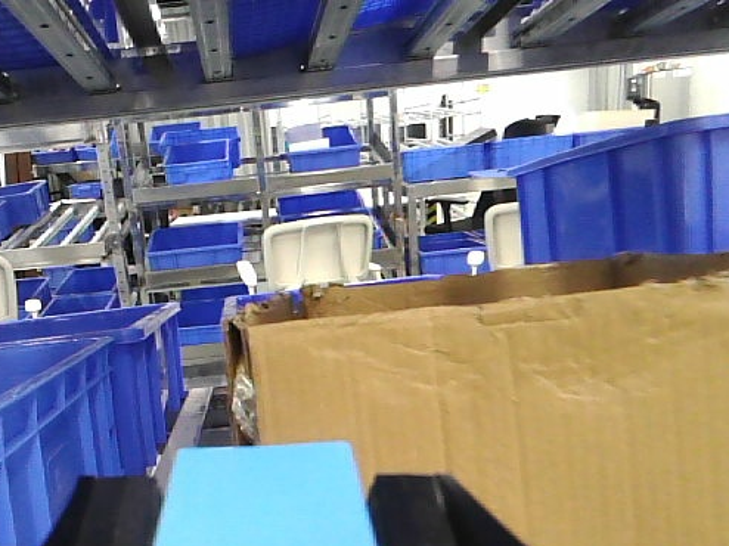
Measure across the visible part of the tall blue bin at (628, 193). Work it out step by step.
Actual size ≈ 10.8 cm
Opposite edges: (621, 136), (635, 249)
Apparent size = √((635 − 621)² + (249 − 136)²) = 114 px
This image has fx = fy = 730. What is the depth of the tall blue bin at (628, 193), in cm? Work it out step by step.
Depth = focal length × actual size / apparent size = 730 × 10.8 / 114 = 69.2 cm
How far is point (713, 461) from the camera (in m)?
0.382
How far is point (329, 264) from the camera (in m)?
2.205
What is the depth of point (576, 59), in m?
0.988
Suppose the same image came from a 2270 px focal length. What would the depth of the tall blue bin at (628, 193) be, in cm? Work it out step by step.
Depth = focal length × actual size / apparent size = 2270 × 10.8 / 114 = 215.1 cm
